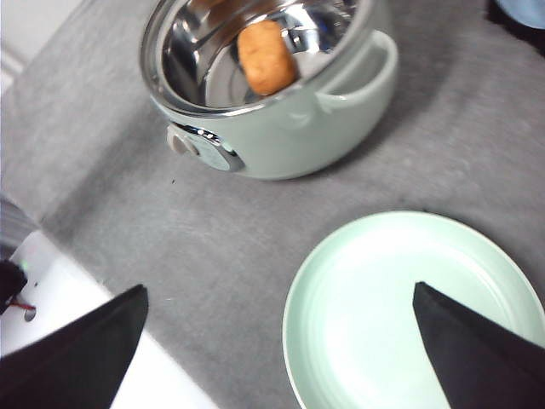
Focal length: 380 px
I'd like the distance from the camera to the spot at (398, 135). (in centimeters) Tell me briefly. Seen from the camera, the spot at (398, 135) lies at a depth of 40.1 cm.
I'd like the distance from the camera to the spot at (492, 60). (in centimeters) Tell me briefly. Seen from the camera, the spot at (492, 60) lies at a depth of 39.8 cm.
I'd like the distance from the camera to the spot at (519, 323). (in centimeters) Tell me briefly. Seen from the camera, the spot at (519, 323) lies at a depth of 29.1 cm.
I'd like the distance from the camera to the spot at (371, 295). (in centimeters) Tell me briefly. Seen from the camera, the spot at (371, 295) lies at a depth of 34.1 cm.
I'd like the distance from the camera to the spot at (367, 315). (in centimeters) Tell me briefly. Seen from the camera, the spot at (367, 315) lies at a depth of 33.6 cm.
I'd like the distance from the camera to the spot at (351, 99). (in centimeters) Tell me briefly. Seen from the camera, the spot at (351, 99) lies at a depth of 29.3 cm.
I want to know how far the spot at (232, 88) is from the camera. (in centimeters) Tell me briefly. Measured from the camera, the spot at (232, 88) is 45.8 cm away.
Find the distance between the spot at (351, 99) and the spot at (492, 60). (in centimeters) Tell me briefly. Taking depth into account, the spot at (351, 99) and the spot at (492, 60) are 20.6 cm apart.
